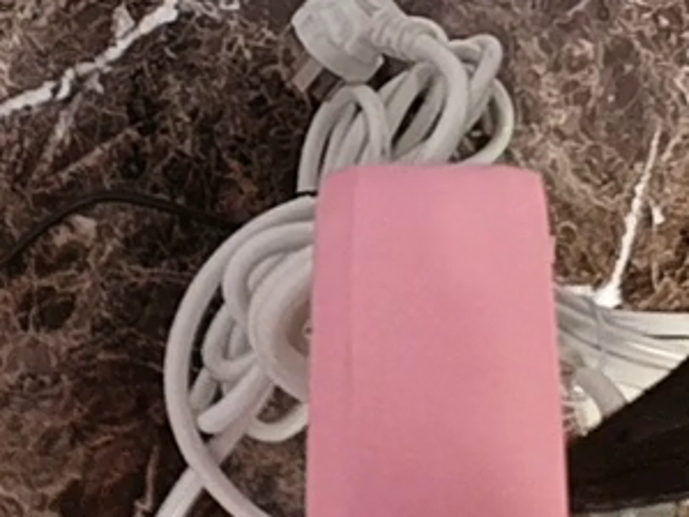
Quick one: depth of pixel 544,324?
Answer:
9.2 centimeters
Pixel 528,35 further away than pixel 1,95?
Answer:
yes
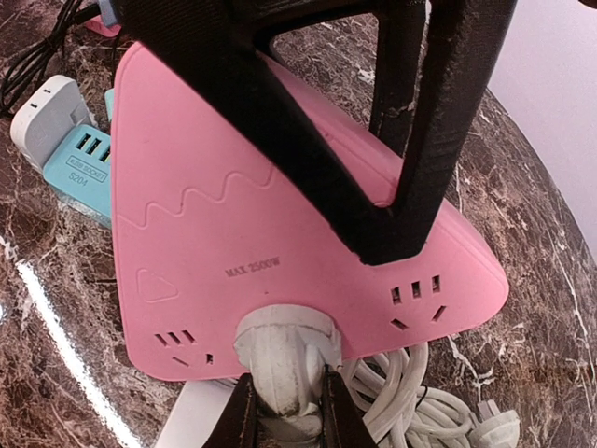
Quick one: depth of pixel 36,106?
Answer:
14.1 centimeters
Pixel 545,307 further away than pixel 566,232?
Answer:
no
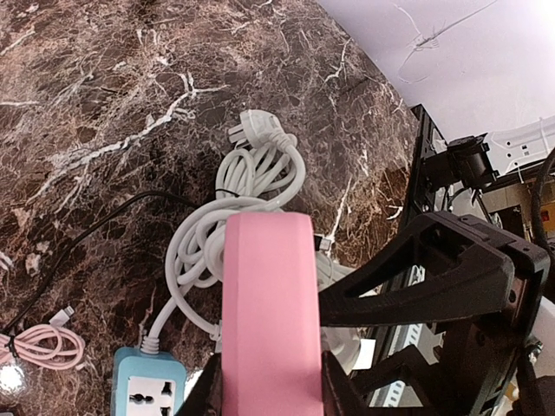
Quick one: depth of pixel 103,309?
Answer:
18.8 centimeters
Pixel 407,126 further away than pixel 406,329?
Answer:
yes
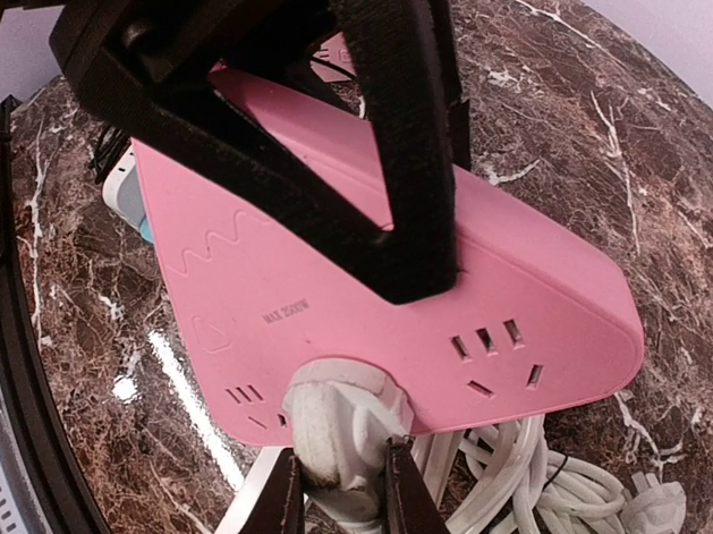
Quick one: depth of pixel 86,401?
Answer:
21.8 centimeters
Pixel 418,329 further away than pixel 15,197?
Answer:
no
